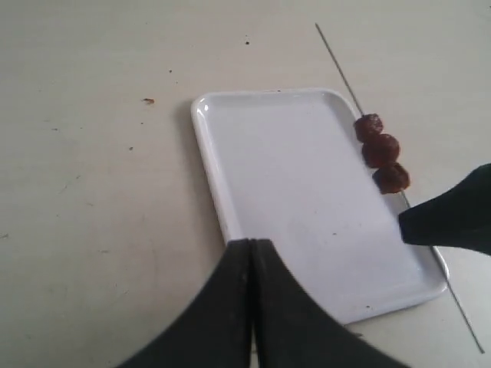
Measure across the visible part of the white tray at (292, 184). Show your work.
Real size ≈ 26.4 cm
Opposite edges: (239, 92), (373, 315)
Size in pixels = √((373 − 239)² + (315 − 92)²) = 260 px
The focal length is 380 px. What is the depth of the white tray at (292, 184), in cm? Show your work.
Depth = focal length × real size ÷ size in pixels = 380 × 26.4 ÷ 260 = 38.6 cm
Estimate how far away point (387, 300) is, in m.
0.32
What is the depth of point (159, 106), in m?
0.41
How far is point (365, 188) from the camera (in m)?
0.39
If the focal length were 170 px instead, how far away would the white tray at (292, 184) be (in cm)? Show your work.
Depth = focal length × real size ÷ size in pixels = 170 × 26.4 ÷ 260 = 17.3 cm
